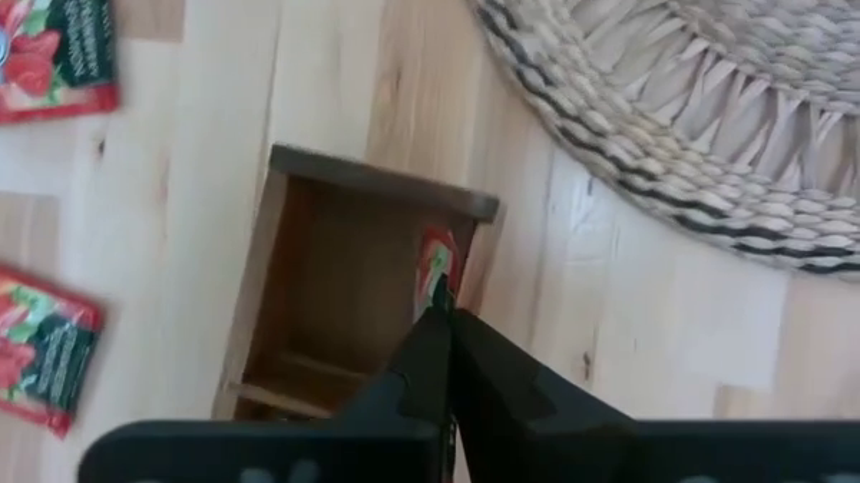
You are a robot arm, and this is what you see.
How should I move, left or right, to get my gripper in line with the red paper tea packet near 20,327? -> To reach the red paper tea packet near 20,327, the hand has to go left.
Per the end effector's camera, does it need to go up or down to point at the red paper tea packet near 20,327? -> In the camera picture, the vertical way to aim at the red paper tea packet near 20,327 is down.
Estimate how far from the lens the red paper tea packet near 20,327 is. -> Looking through the camera, the red paper tea packet near 20,327 is about 207 mm away.
